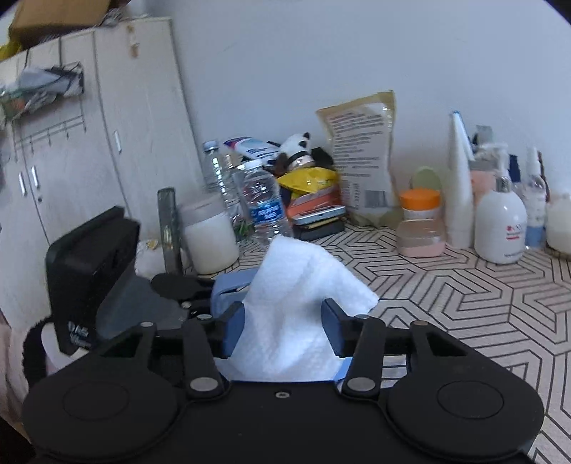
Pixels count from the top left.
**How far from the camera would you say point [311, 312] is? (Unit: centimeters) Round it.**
Roughly 14 cm.

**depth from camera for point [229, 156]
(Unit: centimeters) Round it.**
Roughly 53 cm.

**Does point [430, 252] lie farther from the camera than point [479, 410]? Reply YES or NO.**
YES.

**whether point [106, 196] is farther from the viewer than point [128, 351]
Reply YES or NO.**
YES.

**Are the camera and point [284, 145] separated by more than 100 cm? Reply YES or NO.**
NO.

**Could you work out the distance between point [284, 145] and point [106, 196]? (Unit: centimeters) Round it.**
Roughly 75 cm.

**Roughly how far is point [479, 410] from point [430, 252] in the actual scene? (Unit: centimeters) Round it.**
Roughly 31 cm.

